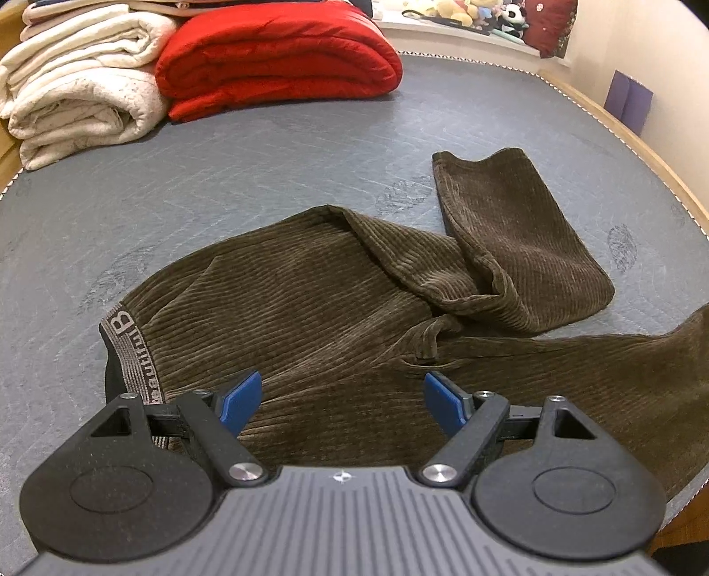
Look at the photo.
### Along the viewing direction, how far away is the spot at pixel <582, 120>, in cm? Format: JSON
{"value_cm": 76.5}

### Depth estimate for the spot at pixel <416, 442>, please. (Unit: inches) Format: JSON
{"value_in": 9.7}

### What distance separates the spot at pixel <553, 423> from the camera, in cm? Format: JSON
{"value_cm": 7.1}

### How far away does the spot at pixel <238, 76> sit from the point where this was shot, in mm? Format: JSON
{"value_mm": 593}

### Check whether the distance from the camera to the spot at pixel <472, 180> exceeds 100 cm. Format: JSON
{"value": false}

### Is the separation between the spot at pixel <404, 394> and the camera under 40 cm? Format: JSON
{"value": true}

